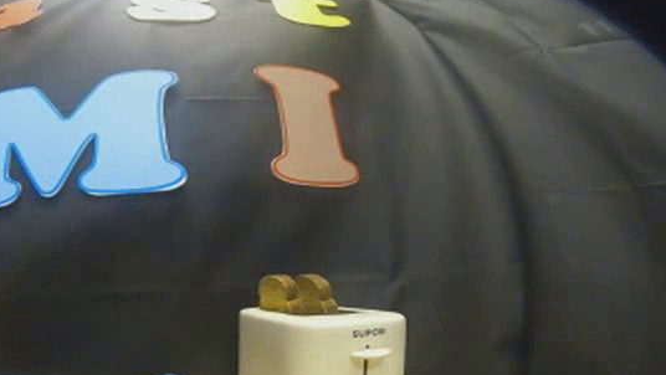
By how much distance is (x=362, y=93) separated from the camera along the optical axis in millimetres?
798

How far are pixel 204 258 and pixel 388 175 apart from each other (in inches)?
14.58

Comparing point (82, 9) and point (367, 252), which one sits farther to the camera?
point (82, 9)

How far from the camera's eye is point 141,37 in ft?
2.35

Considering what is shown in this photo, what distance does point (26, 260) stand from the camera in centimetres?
43.3

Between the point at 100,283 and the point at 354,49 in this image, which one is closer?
the point at 100,283

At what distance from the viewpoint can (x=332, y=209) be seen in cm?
65.3

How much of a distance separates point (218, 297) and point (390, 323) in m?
0.29

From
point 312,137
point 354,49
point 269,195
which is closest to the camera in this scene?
point 269,195

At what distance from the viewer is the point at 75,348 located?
0.43 m

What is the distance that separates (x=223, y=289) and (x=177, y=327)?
9.3 centimetres

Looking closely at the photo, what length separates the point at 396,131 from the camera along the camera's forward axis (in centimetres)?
77.1

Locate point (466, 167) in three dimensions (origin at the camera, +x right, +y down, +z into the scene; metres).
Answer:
(0.245, -0.057, 0.691)

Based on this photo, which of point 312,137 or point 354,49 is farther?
point 354,49

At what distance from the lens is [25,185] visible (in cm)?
47.2

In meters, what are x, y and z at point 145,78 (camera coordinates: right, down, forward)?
(-0.301, -0.237, 0.635)

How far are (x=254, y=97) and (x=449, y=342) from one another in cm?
55.9

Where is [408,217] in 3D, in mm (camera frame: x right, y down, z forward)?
(133, 51, 694)

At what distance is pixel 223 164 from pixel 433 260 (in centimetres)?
38.2

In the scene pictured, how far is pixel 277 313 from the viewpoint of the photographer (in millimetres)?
413

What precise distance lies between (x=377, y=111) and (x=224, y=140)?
32.4cm

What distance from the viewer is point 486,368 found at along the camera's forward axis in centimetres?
54.3

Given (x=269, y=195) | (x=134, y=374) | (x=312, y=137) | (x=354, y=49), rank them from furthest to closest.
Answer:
(x=354, y=49) > (x=312, y=137) > (x=269, y=195) > (x=134, y=374)
